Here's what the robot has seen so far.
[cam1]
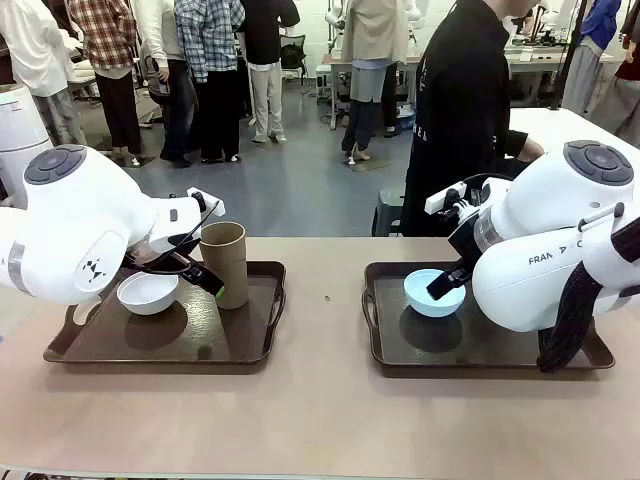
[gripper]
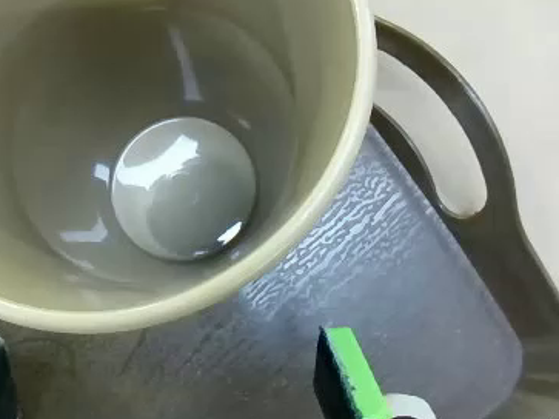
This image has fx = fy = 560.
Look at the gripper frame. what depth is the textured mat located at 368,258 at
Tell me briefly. That's 9.7 inches.
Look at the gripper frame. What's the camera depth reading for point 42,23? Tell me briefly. Roughly 5.0 inches from the viewpoint.
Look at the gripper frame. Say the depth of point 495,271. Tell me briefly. About 9.7 inches from the camera.
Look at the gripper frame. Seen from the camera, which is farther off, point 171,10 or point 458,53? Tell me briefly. Point 458,53 is further.
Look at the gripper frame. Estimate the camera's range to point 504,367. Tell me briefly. Estimated at 9.7 inches.
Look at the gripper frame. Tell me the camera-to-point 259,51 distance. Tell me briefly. The camera is 6.0 inches from point 259,51.
